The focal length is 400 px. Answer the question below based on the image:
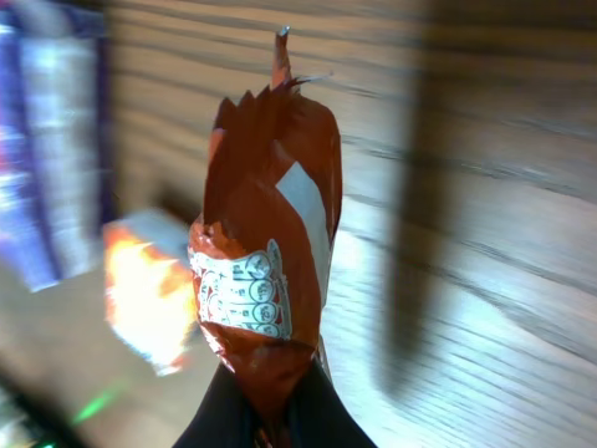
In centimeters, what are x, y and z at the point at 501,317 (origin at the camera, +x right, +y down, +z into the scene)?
(6.4, 3.0, 13.4)

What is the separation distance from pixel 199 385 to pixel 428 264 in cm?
18.4

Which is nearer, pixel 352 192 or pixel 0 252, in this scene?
pixel 352 192

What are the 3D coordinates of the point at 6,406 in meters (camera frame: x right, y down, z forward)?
(-0.404, 0.253, 0.518)

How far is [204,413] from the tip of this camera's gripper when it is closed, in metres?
0.036

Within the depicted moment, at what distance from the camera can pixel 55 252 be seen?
0.189 metres

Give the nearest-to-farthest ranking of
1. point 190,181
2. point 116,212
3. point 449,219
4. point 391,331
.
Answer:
point 449,219 < point 391,331 < point 190,181 < point 116,212

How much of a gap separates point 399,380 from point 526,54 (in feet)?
0.403

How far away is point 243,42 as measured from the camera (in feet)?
0.456

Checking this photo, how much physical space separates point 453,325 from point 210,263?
109 millimetres

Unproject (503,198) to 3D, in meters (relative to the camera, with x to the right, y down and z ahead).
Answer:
(0.057, -0.007, 0.119)

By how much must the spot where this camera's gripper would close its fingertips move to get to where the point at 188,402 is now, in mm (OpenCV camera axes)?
(-67, 90, 181)

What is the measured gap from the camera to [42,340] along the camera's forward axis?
397 millimetres

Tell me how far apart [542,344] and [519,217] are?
4.3cm

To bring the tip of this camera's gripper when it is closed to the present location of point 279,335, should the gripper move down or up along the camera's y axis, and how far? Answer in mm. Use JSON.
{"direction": "up", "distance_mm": 16}

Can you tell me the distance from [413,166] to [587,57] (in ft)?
0.155

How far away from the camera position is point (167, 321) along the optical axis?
0.181 metres

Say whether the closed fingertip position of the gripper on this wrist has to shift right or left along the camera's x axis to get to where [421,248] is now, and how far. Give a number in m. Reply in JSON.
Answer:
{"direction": "right", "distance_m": 0.050}

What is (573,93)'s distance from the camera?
10.2cm

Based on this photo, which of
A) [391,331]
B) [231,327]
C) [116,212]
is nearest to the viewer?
[231,327]

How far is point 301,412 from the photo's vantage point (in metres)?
0.063

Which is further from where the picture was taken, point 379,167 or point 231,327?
point 379,167

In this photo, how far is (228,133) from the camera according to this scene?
0.066 meters

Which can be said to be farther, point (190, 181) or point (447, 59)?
point (190, 181)

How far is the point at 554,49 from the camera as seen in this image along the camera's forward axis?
0.100 m

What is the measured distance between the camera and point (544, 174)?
0.112 meters

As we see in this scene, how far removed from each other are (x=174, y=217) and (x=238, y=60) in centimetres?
8.7
